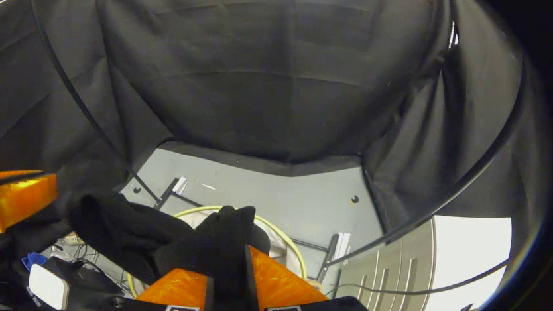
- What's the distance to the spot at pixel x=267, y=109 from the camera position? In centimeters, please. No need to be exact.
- 83 centimeters, roughly.
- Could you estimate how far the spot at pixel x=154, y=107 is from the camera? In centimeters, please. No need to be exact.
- Around 81 centimeters.
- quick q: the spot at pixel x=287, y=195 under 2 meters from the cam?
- Yes.
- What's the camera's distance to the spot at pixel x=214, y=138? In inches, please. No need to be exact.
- Its depth is about 37 inches.
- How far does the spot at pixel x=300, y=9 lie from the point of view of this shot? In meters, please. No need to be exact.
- Around 0.53 meters.
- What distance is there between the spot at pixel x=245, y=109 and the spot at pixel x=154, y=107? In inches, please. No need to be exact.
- Approximately 16 inches.
